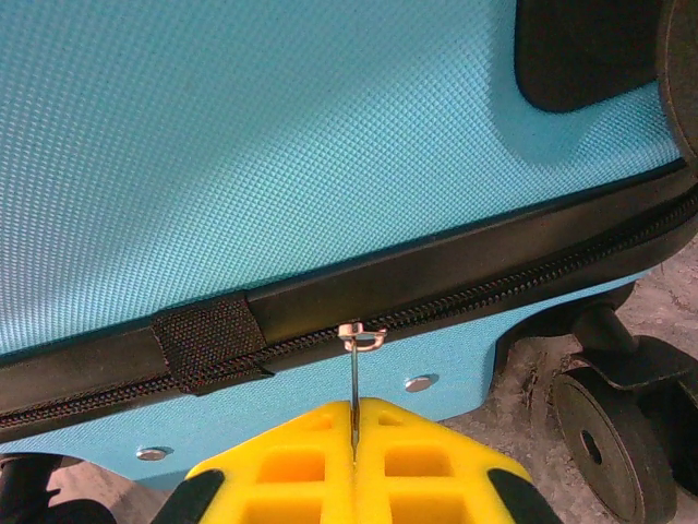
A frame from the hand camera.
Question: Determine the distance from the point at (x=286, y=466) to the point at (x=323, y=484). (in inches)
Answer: 0.5 in

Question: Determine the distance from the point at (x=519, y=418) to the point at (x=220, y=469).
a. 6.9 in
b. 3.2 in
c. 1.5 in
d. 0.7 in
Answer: a. 6.9 in

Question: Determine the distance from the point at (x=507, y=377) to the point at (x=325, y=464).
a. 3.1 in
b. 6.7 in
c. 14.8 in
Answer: b. 6.7 in

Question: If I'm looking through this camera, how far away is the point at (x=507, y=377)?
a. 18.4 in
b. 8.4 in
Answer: b. 8.4 in

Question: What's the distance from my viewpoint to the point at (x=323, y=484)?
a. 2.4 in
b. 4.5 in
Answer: a. 2.4 in

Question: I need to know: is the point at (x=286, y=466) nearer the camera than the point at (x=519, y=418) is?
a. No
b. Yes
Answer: b. Yes

